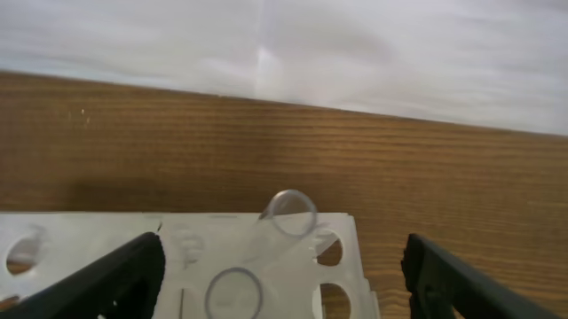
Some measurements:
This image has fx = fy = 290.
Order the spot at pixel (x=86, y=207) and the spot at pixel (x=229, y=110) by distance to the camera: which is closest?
spot at pixel (x=86, y=207)

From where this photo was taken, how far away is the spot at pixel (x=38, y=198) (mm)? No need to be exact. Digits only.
213

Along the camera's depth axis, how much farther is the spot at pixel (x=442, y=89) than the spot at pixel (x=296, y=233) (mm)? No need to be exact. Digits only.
139

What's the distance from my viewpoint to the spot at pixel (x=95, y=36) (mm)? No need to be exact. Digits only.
238

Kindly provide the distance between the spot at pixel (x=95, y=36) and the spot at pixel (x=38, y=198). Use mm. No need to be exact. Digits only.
135

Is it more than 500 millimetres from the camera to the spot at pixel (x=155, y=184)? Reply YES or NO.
NO

